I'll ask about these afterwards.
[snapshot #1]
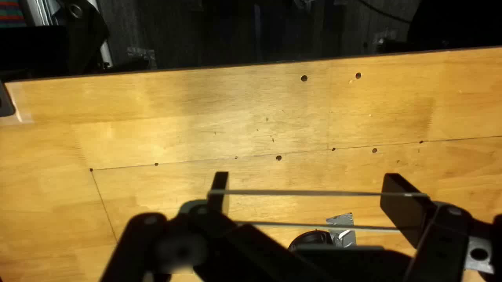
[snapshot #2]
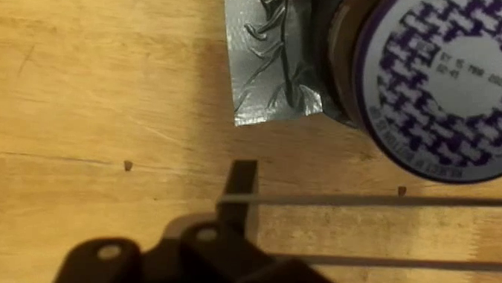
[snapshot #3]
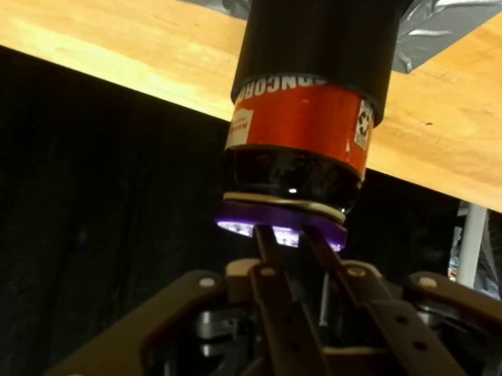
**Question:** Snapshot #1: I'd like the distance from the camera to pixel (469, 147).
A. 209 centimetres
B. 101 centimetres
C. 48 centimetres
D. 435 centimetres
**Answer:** C

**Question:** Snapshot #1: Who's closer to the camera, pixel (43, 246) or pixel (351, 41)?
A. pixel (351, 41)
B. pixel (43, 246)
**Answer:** B

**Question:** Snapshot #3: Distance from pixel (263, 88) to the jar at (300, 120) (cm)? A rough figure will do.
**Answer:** 2 centimetres.

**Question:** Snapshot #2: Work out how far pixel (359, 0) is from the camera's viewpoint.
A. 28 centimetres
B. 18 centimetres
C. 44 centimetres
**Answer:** B

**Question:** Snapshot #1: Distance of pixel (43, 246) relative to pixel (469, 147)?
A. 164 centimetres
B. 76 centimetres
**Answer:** B

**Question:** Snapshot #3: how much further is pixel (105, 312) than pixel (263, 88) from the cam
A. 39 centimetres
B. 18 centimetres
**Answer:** A

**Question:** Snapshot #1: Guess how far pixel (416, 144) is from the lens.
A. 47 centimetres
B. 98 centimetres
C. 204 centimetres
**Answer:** A

